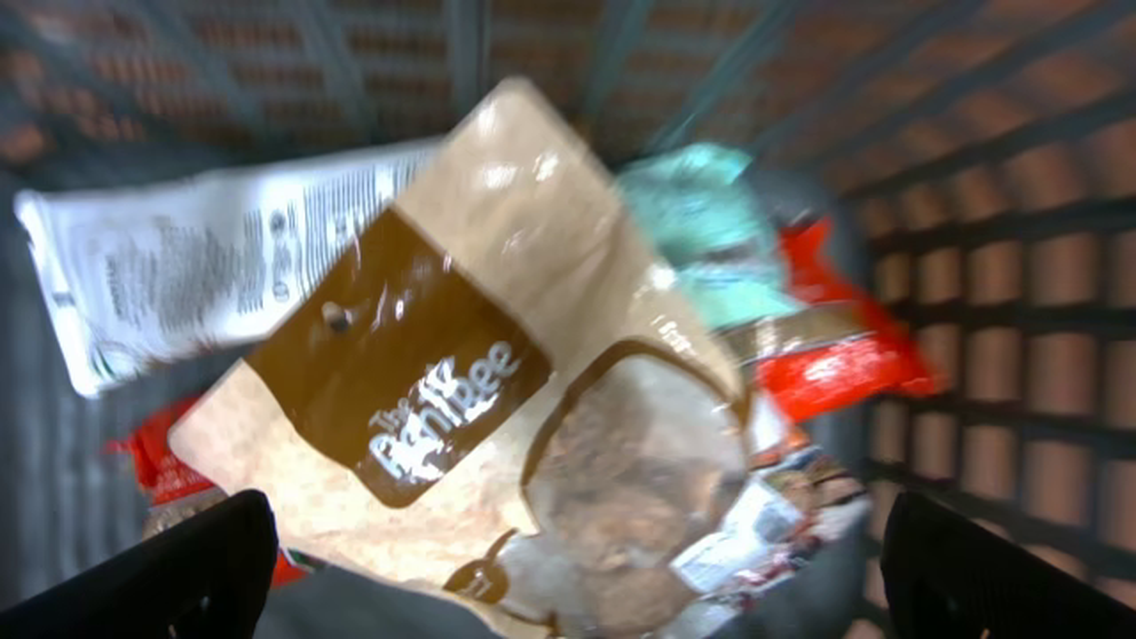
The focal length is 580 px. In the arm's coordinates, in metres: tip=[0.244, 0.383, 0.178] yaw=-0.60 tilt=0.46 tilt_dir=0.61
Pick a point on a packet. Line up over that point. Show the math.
Packet: at (480, 418)
Spot straight below the gripper: (522, 428)
Offset right in the picture ≈ -0.012 m
Offset up in the picture ≈ 0.003 m
Picture right, in the arm's axes = (cos(yaw), sin(yaw)) = (cos(-0.60), sin(-0.60)) = (0.825, -0.565)
Picture up, in the arm's axes = (-sin(yaw), cos(yaw)) = (0.565, 0.825)
Move = offset right · picture right + offset up · picture up = -0.012 · (0.825, -0.565) + 0.003 · (0.565, 0.825) = (-0.008, 0.009) m
Target = tip + move = (0.244, 0.383) + (-0.008, 0.009) = (0.236, 0.392) m
Length of the move = √((-0.008)² + 0.009²) = 0.012 m
Lined up before the move (within 0.02 m)? 0.012 < 0.02, so yes
